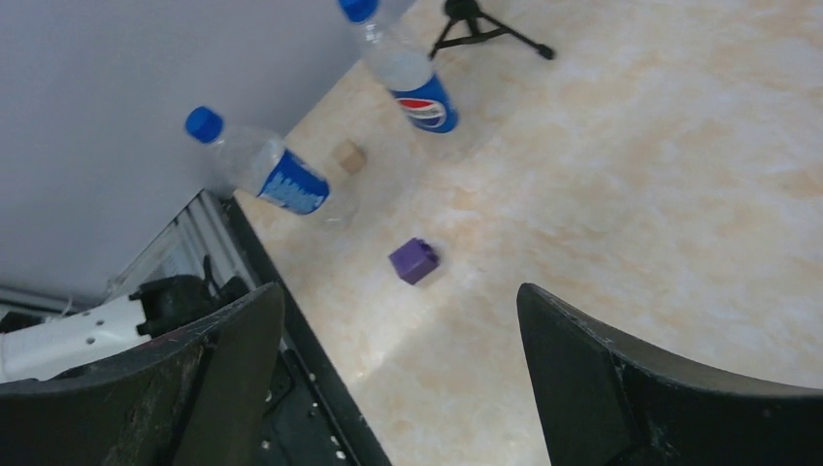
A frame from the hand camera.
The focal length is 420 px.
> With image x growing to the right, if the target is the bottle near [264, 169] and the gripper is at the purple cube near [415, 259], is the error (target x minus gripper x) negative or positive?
Negative
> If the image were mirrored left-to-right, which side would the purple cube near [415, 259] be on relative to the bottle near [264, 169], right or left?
Left
